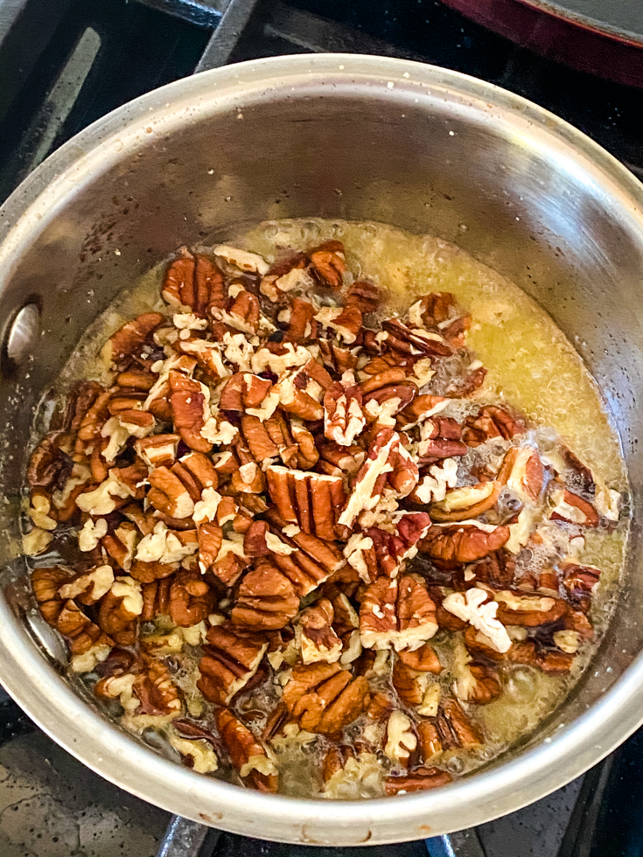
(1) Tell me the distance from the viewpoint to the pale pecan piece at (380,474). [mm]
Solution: 227 millimeters.
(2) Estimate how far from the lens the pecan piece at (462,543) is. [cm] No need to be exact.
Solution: 23 centimeters.
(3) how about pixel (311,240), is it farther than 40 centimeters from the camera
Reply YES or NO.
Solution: NO.
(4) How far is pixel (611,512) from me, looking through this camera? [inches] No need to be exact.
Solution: 10 inches.
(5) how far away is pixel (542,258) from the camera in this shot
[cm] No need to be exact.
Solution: 24 centimeters.
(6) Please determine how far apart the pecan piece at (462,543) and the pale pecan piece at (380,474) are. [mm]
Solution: 25 millimeters.
